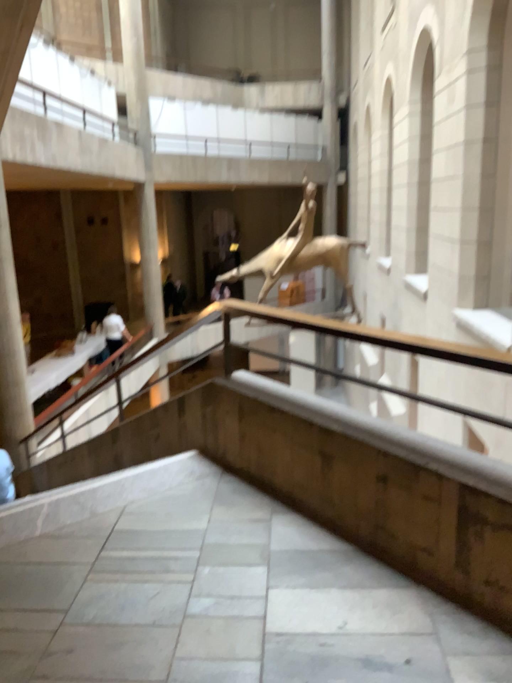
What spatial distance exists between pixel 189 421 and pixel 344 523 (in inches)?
58.1

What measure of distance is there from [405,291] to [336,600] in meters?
1.22

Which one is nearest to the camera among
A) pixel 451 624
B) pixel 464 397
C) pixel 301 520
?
pixel 451 624

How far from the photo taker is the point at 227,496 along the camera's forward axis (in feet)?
9.50

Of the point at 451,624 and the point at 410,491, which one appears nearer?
the point at 451,624

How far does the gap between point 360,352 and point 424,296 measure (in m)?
0.42

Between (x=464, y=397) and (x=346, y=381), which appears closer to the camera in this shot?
(x=464, y=397)

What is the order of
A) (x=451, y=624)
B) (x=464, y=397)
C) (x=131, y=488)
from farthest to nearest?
(x=131, y=488), (x=464, y=397), (x=451, y=624)

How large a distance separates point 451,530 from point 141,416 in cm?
276

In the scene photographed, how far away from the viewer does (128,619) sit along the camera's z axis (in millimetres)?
2062

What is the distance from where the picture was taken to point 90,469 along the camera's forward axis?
321 cm

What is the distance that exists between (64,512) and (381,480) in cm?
153

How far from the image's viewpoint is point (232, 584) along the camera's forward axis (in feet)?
7.26

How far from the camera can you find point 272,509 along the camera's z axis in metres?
2.76

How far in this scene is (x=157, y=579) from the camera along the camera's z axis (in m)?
2.26

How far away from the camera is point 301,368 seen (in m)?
2.95

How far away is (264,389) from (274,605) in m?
1.17

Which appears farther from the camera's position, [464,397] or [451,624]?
[464,397]

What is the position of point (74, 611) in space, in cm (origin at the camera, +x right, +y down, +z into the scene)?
(-67, 102, 212)

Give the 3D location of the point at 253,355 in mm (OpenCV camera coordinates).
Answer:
(-9, 118, 3248)

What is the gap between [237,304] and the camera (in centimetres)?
327

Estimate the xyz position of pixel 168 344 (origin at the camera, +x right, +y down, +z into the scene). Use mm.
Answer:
(-602, 71, 3967)

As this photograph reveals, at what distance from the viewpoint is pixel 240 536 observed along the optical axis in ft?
8.28
